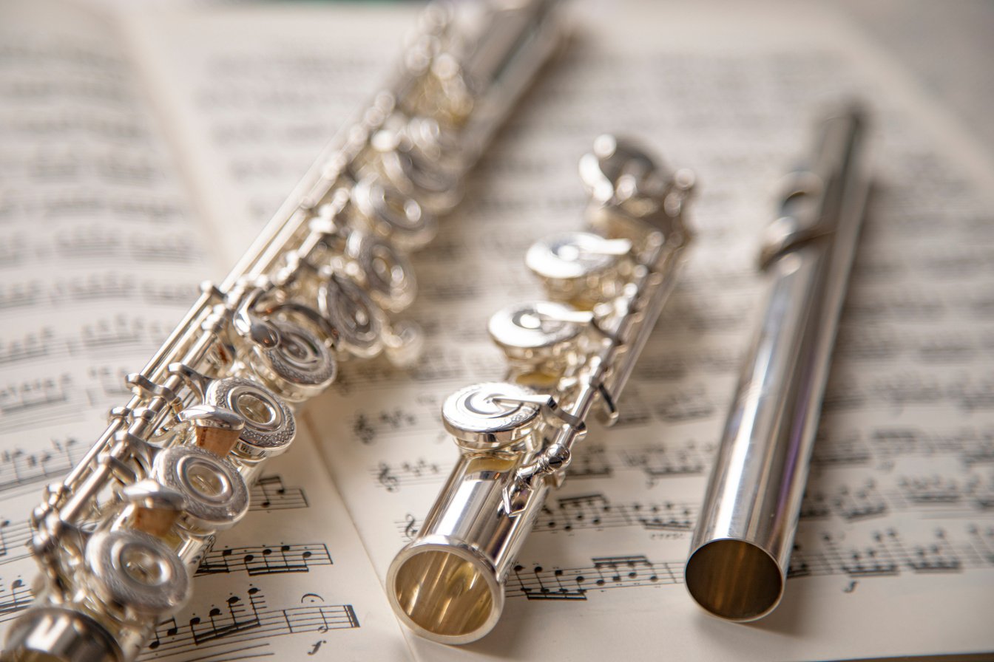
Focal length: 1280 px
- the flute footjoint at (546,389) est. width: 3.3 cm
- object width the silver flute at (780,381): 1.8 cm
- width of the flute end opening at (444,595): 2.3 cm
